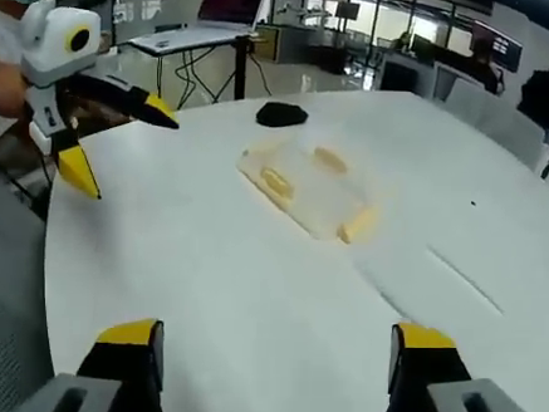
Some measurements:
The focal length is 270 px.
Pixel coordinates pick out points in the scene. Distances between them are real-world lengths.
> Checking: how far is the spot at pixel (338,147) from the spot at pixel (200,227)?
28.2 centimeters
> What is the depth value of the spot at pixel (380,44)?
375.3 centimeters
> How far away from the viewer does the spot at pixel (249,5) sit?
50.6 centimeters
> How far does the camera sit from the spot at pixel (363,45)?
381.2 centimeters
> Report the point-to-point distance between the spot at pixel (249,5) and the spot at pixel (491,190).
69.0 centimeters
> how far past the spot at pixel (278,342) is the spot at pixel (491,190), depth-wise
21.7 centimeters
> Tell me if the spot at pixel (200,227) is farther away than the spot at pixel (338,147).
nope
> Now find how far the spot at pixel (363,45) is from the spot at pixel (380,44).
31.0 centimeters
